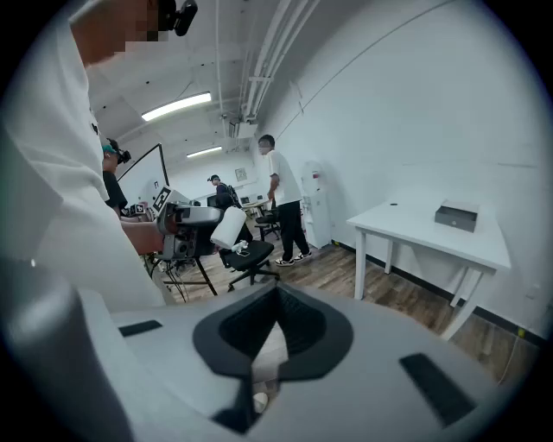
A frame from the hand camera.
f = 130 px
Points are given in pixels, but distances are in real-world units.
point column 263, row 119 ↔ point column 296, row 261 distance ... 10 feet.
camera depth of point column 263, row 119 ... 8 feet.
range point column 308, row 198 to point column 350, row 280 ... 4 feet.
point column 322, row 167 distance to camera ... 5 feet.
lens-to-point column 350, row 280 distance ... 4 feet.
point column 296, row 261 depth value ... 6 feet.
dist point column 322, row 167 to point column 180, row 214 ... 6 feet.
